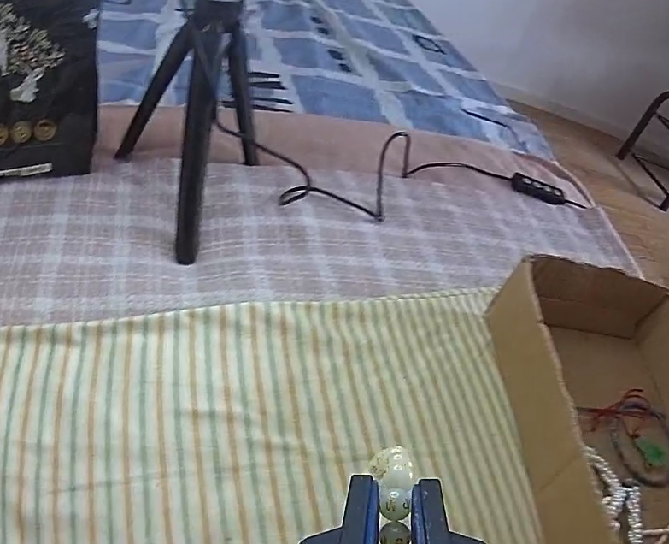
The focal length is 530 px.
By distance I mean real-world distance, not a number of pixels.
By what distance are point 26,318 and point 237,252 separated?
151 mm

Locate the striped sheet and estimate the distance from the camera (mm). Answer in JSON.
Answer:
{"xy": [46, 469], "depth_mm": 219}

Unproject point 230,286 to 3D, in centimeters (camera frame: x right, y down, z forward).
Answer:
(-6.8, 0.8, 33.8)

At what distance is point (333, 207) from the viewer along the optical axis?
430 mm

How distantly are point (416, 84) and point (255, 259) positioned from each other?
510 mm

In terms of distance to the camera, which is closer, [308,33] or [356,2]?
[308,33]

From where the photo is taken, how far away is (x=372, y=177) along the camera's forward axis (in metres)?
0.481

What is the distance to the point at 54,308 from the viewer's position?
0.288 m

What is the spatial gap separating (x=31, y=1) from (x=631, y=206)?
168.5cm

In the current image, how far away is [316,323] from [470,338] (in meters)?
0.112

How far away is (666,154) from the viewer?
201.6cm

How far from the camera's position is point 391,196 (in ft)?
1.538

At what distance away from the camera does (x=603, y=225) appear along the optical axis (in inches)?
21.57

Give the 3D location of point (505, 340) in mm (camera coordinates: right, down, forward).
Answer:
(116, 44, 343)

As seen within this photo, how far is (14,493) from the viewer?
20.4cm

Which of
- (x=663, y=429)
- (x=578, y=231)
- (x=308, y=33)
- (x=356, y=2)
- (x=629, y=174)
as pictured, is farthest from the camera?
(x=629, y=174)

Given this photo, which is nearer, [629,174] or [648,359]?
[648,359]

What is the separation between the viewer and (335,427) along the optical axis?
28.2 centimetres

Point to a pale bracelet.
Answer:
[393,494]
